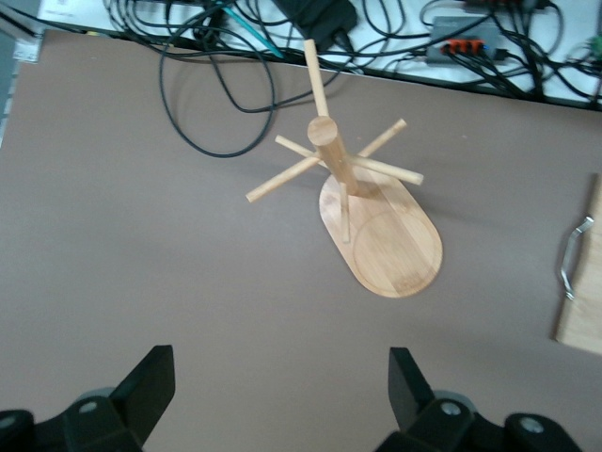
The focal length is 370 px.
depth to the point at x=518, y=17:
52.6 centimeters
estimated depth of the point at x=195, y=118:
62.6 centimeters
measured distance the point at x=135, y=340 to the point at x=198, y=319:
12.3 centimeters
